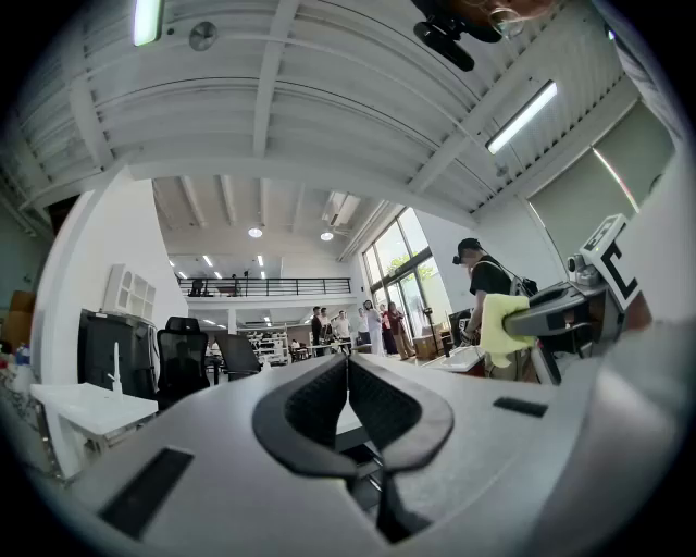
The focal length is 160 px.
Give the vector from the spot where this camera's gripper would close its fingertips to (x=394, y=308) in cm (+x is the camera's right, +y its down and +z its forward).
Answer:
(127.1, 81.9, 405.5)

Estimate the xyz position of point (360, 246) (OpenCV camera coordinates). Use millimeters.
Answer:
(649, -1243, 6984)

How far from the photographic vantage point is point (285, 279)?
6410mm

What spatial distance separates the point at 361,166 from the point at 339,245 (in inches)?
248.95

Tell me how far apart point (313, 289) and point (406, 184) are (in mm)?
5581

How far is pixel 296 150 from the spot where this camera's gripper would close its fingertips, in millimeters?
1888

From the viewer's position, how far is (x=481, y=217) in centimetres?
267.2

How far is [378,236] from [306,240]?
128.05 inches

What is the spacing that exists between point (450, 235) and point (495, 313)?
13.181 ft

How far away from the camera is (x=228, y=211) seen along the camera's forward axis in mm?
5186

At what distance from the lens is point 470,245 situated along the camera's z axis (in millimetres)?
1129

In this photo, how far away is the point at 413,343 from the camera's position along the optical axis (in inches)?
146.38

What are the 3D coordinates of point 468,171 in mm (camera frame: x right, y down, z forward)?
(1767, -1498, 1808)

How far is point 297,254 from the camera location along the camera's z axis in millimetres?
6933

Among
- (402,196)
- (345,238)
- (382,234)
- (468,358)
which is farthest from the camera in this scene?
(345,238)

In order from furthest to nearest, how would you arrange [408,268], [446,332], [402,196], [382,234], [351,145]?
[382,234] → [408,268] → [446,332] → [402,196] → [351,145]

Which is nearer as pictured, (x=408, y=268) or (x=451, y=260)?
(x=451, y=260)

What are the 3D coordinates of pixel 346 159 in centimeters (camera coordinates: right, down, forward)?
(1.1, -128.1, 159.7)

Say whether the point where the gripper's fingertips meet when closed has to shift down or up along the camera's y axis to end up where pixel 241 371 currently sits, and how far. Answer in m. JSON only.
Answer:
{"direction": "down", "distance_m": 0.687}

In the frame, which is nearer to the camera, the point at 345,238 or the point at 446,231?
the point at 446,231

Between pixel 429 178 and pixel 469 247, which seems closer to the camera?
pixel 469 247

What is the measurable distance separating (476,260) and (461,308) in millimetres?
2692

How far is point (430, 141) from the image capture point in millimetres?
1425

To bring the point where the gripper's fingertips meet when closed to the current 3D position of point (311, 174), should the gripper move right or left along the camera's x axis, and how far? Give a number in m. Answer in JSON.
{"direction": "left", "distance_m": 0.339}

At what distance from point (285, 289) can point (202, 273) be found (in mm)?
3423

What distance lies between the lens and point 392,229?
566.6 cm

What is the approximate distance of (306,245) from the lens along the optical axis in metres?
7.219
